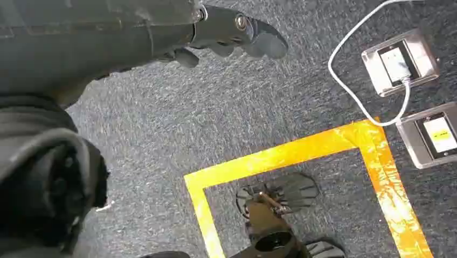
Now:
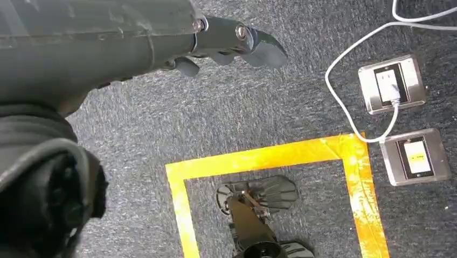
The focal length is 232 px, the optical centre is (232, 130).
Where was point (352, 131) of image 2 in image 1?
[365, 117]
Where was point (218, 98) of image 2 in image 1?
[226, 104]
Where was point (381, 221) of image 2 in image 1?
[412, 208]
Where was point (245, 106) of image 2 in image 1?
[253, 107]
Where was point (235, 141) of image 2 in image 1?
[247, 143]
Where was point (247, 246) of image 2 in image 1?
[259, 237]
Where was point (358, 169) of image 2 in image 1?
[377, 155]
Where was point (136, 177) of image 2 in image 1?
[158, 191]
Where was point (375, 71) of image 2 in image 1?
[379, 52]
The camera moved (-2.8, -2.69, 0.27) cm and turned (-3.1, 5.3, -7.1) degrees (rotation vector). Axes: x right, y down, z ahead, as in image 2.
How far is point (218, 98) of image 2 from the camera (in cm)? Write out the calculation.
Match in image 1: (226, 104)
Lens distortion: small
With the camera's turn undone = (226, 104) rotated by (3.1, -5.3, 7.1) degrees = (208, 89)
Parallax in x = 208 - 218 = -10 px
Pixels from centre = 208 - 232 = -24 px
Depth = (focal length × move right - pixels from centre × move ahead) / parallax = (232 × (-2.8) - (-24) × 0.27) / (-10) = (-649.6 - (-6.48)) / (-10) = -643.12 / (-10) = 64.3 cm
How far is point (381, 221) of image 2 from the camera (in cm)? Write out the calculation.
Match in image 1: (412, 208)
Lens distortion: small
With the camera's turn undone = (412, 208) rotated by (3.1, -5.3, 7.1) degrees = (368, 209)
Parallax in x = 368 - 381 = -13 px
Pixels from centre = 368 - 232 = 136 px
Depth = (focal length × move right - pixels from centre × move ahead) / parallax = (232 × (-2.8) - 136 × 0.27) / (-13) = (-649.6 - 36.72) / (-13) = -686.32 / (-13) = 52.8 cm
